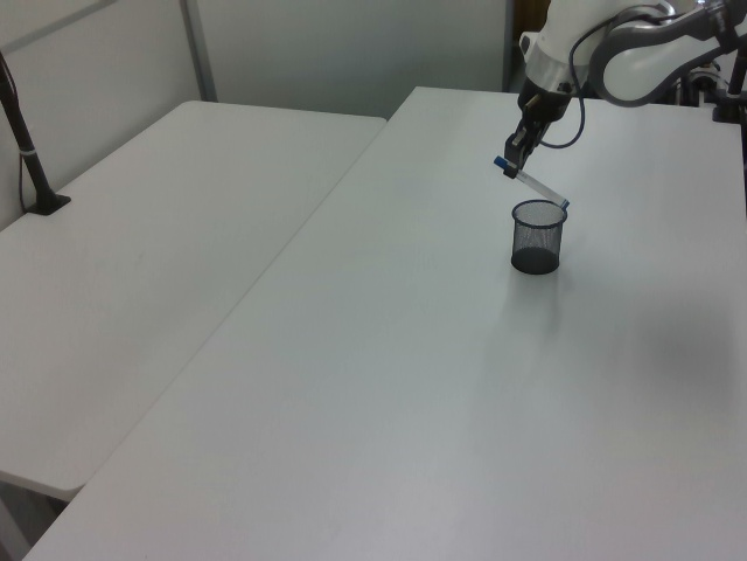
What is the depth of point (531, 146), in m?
1.117
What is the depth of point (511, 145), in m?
1.085
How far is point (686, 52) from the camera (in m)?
0.852
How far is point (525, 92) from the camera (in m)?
1.060
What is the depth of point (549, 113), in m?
1.058
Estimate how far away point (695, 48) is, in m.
0.848
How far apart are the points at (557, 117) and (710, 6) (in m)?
0.276
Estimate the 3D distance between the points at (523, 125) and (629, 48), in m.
0.237
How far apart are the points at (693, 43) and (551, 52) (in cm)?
19.9
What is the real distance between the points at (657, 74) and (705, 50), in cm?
5.7
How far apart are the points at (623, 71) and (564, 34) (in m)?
0.125
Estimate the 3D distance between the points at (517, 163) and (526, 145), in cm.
3.3
